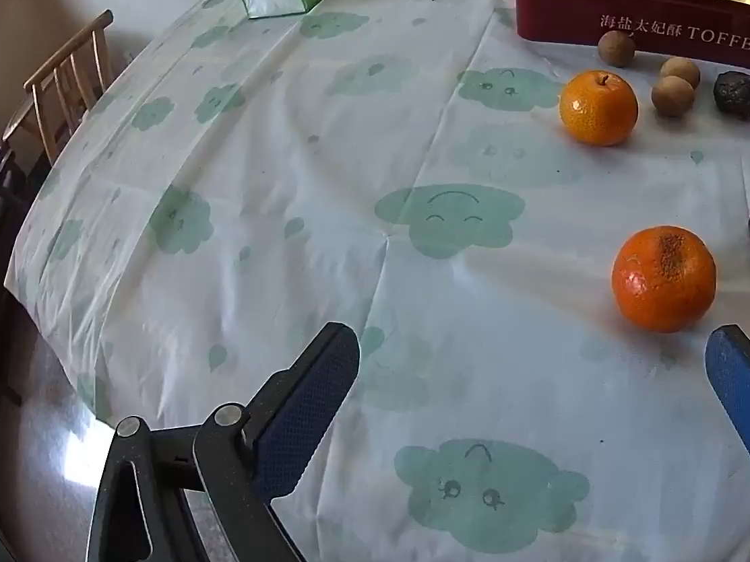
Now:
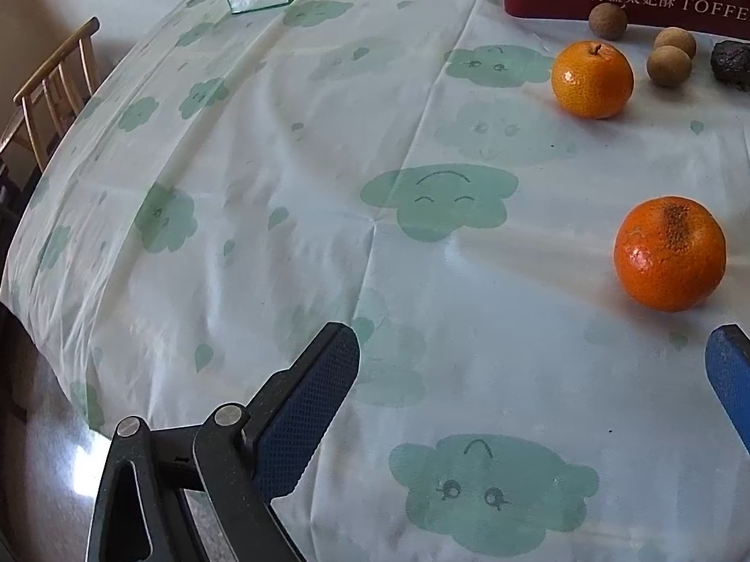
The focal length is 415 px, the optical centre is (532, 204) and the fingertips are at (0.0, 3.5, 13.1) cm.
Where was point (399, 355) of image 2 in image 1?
[406, 363]
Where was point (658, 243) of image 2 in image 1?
[652, 270]
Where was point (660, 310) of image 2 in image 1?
[653, 331]
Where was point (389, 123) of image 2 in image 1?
[402, 141]
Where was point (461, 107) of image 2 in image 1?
[472, 129]
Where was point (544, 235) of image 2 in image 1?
[547, 256]
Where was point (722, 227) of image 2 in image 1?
[714, 256]
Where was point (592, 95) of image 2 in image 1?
[598, 125]
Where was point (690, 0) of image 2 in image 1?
[696, 29]
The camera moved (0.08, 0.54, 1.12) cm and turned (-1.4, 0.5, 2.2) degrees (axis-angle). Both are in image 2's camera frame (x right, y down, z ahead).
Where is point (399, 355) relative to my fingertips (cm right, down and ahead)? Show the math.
Same point in image 1: (406, 363)
Lens distortion: too large to triangulate
Depth ~ 14.1 cm
Right of the camera ~ -4.9 cm
Down from the camera ~ 5.6 cm
Offset = (right, down, depth) - fingertips = (-4.9, 5.6, 14.1) - (0.0, 3.5, 13.1) = (-4.9, 2.1, 1.0) cm
Is that point where the fingertips would close? no
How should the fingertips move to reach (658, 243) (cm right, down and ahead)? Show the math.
Same point in image 1: (652, 270)
Lens distortion: small
Corrected for the turn = (652, 270) rotated by (1.4, -0.5, -2.2) degrees = (650, 255)
Parallax in y = 255 - 243 = 12 px
Pixels from centre = 255 - 204 = 51 px
Depth = (focal length * move down - pixels from centre * move ahead) / parallax = (415 * 0.54 - 51 * 1.12) / 12 = (224.1 - 57.12) / 12 = 166.98 / 12 = 13.9 cm
Right of the camera ~ 4.4 cm
Down from the camera ~ 1.3 cm
Offset = (right, down, depth) - fingertips = (4.4, 1.3, 13.9) - (0.0, 3.5, 13.1) = (4.4, -2.2, 0.8) cm
Is that point where the fingertips would close? no
